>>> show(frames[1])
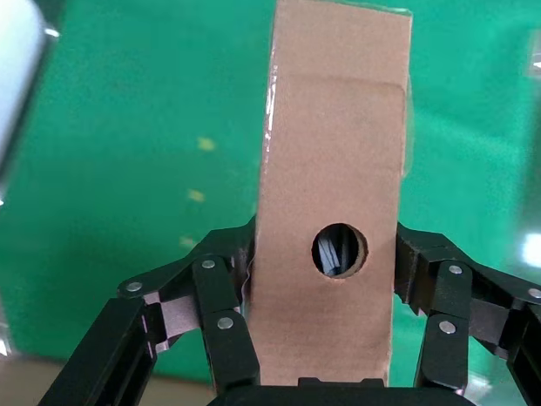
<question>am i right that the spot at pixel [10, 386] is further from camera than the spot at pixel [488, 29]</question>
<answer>No</answer>
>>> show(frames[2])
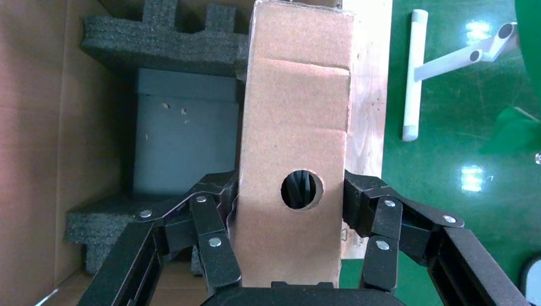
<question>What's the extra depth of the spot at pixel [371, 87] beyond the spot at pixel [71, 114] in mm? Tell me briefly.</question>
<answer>740 mm.</answer>
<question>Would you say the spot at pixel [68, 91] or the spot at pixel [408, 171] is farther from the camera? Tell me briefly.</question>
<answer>The spot at pixel [408, 171].</answer>
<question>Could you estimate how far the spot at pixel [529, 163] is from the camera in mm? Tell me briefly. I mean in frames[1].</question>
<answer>About 496 mm.</answer>
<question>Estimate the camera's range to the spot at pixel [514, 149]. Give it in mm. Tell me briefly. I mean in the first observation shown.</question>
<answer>Close to 461 mm.</answer>
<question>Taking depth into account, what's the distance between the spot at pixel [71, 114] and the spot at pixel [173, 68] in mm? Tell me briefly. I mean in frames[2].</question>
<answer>The distance is about 155 mm.</answer>
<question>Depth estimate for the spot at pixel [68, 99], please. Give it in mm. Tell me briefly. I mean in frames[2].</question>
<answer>Estimated at 347 mm.</answer>
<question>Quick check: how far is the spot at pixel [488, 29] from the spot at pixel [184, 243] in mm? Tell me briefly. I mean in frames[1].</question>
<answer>Estimated: 459 mm.</answer>
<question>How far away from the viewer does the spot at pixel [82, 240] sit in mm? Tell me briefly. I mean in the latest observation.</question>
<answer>Its depth is about 367 mm.</answer>
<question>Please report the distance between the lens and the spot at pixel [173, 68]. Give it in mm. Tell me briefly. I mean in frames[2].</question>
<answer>I'd say 433 mm.</answer>
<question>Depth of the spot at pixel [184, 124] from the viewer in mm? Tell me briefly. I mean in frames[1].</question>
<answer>Roughly 403 mm.</answer>
